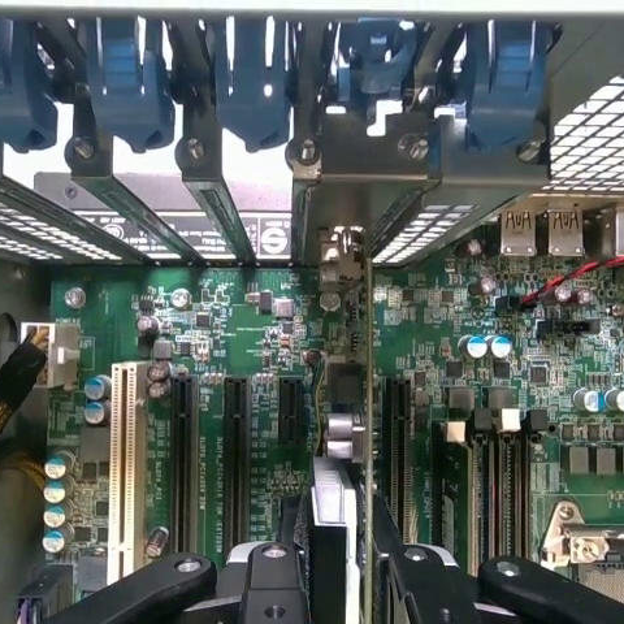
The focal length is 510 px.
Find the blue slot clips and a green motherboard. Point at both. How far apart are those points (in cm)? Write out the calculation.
Blue slot clips: pixel (255, 78), depth ≈ 7.9 cm
Green motherboard: pixel (268, 325), depth ≈ 20.3 cm
Offset across the image ≈ 4.1 cm
Depth offset = 20.3 − 7.9 = 12.4 cm
Total distance = √(offset across the image² + depth offset²) = √(4.1² + 12.4²) = 13.1 cm
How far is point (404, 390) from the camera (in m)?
0.194
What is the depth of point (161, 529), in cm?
19.7
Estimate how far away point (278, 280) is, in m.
0.204
